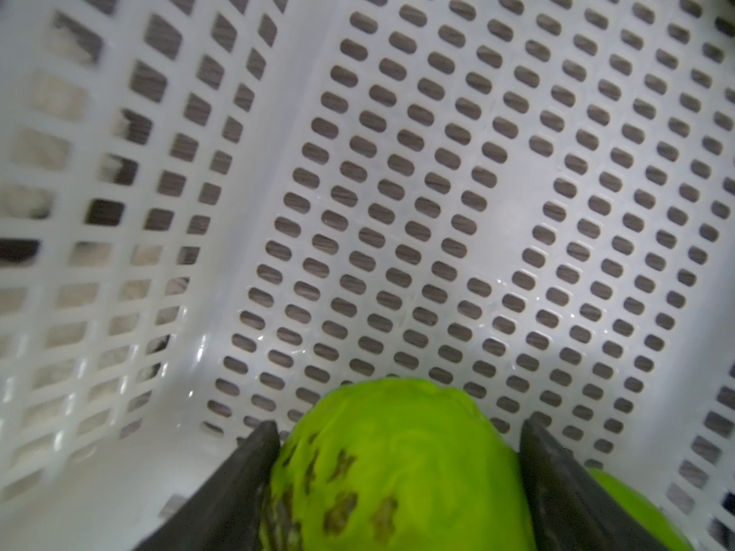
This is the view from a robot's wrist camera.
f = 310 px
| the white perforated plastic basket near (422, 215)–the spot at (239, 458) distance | 9.2 centimeters |
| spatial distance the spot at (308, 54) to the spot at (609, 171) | 12.2 centimeters |
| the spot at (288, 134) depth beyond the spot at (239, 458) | 3.6 centimeters |
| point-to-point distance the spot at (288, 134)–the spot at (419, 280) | 7.2 centimeters |
